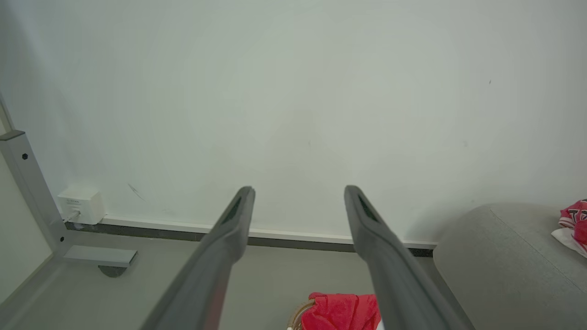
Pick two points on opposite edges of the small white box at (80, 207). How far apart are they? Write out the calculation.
True span ≈ 10.1 cm
Opposite edges: (80, 223), (82, 188)
Span in pixels = √((82 − 80)² + (223 − 188)²) = 35 px
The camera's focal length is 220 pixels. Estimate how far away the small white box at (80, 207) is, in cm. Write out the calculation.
Distance from the camera = focal length × true span ÷ span in pixels = 220 × 10.1 ÷ 35 = 63.5 cm
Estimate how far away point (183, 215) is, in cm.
68.5
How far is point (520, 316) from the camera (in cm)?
40.5
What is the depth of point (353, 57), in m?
0.491
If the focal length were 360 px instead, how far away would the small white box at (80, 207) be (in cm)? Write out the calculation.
Distance from the camera = focal length × true span ÷ span in pixels = 360 × 10.1 ÷ 35 = 103.9 cm
